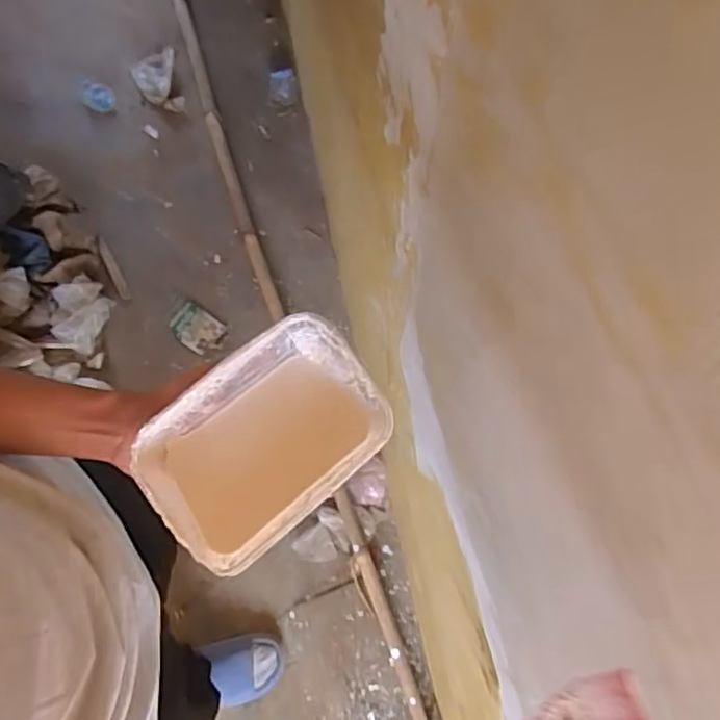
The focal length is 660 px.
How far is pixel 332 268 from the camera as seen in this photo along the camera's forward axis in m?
1.54

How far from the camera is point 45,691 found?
14.50 inches

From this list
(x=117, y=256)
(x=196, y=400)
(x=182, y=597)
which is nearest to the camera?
(x=196, y=400)

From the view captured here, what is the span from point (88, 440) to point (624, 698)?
1.240 ft

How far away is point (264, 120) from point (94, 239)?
1.742ft

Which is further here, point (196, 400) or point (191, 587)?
point (191, 587)

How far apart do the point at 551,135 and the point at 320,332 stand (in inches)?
8.11

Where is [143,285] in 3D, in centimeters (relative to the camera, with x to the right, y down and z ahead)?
(-51.6, -17.7, 156.0)

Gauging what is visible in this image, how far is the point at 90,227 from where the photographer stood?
5.027ft

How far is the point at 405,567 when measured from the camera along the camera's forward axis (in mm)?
1375

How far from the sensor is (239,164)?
1635 mm

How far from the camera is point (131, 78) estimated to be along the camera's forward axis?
66.95 inches

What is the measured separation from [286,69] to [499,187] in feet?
4.63

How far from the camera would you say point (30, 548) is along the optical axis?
407mm

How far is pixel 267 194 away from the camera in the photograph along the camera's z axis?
1.60m

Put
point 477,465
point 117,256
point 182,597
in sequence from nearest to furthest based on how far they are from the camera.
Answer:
point 477,465, point 182,597, point 117,256

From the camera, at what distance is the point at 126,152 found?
1.66 meters

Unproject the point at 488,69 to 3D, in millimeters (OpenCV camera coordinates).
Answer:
(96, -218, 492)

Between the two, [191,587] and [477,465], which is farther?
[191,587]

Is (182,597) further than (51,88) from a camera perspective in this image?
No

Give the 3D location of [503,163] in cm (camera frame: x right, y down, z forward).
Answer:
(10.9, -14.9, 49.9)

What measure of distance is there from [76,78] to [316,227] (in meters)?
0.75

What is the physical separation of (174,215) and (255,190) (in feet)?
0.69
